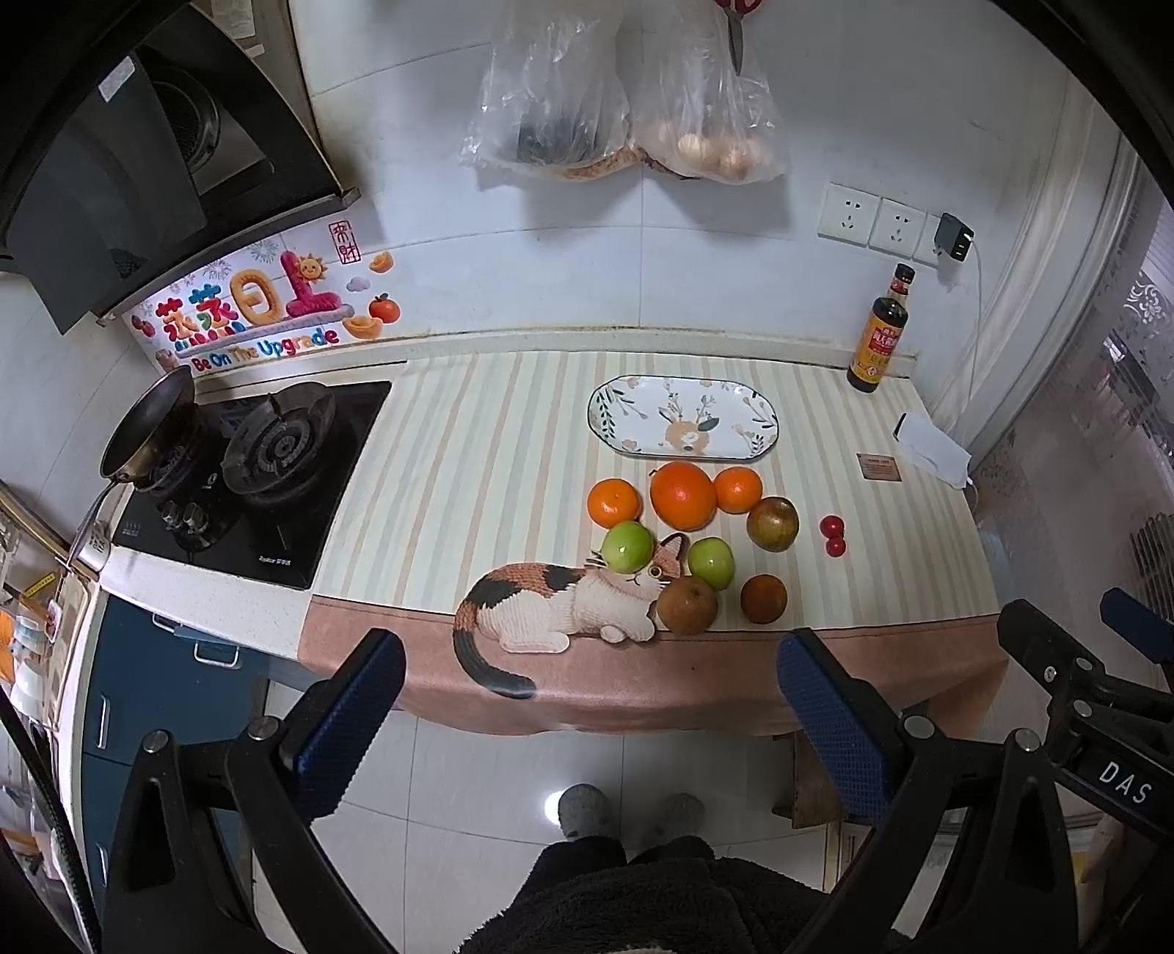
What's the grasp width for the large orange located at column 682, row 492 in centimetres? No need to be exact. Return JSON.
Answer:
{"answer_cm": 8}
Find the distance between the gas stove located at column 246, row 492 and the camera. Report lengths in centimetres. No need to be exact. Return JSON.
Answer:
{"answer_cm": 57}
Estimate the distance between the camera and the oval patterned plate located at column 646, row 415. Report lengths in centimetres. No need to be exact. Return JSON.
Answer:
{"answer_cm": 66}
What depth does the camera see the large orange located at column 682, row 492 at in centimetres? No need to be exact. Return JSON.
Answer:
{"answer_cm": 52}
